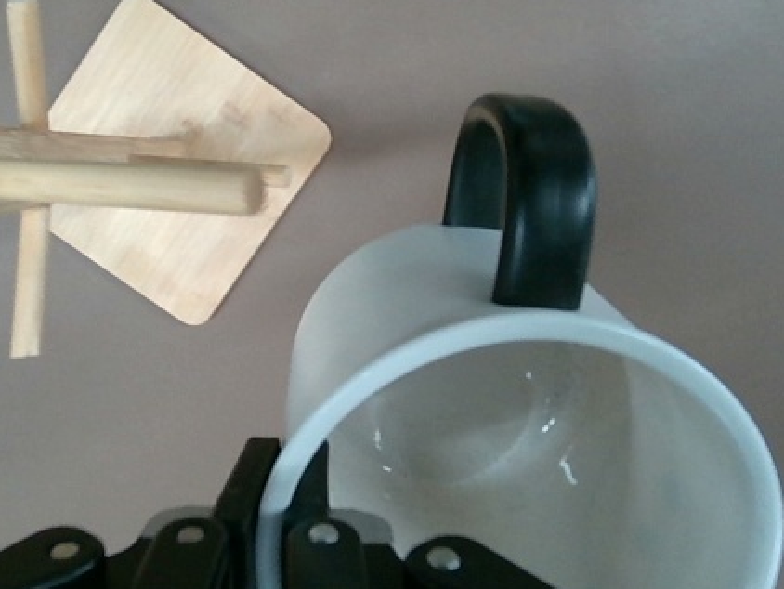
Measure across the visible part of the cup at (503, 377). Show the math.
Real size: about 8.0 cm
Edge pixels: (293, 368), (725, 387)
Size in the image = sqrt((725 - 293)^2 + (387 - 368)^2) = 432 px
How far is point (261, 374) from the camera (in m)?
0.49
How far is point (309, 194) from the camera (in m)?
0.48
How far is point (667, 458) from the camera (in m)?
0.16
